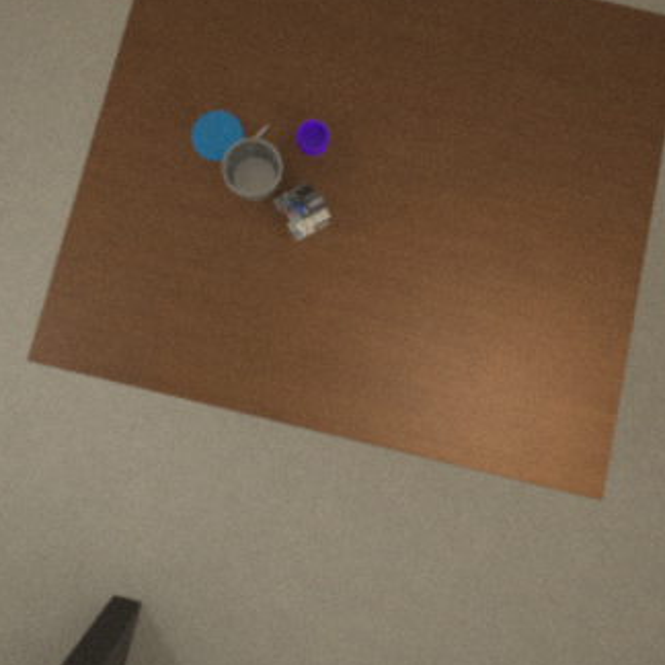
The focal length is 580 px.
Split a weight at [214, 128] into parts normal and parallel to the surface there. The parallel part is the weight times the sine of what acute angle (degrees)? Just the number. 0
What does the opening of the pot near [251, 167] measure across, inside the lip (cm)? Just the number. 10.0
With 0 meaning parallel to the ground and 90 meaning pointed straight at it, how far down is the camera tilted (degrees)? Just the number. 86
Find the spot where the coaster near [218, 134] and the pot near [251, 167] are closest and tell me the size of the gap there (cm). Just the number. 1.8
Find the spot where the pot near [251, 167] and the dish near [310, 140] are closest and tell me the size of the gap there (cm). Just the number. 5.5
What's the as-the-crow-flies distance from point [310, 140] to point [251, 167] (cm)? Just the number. 12.8
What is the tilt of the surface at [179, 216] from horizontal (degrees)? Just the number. 0
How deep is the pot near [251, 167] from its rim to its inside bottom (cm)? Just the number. 6.6
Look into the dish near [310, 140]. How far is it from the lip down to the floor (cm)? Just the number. 2.3
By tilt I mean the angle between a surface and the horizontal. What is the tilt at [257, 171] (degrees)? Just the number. 1
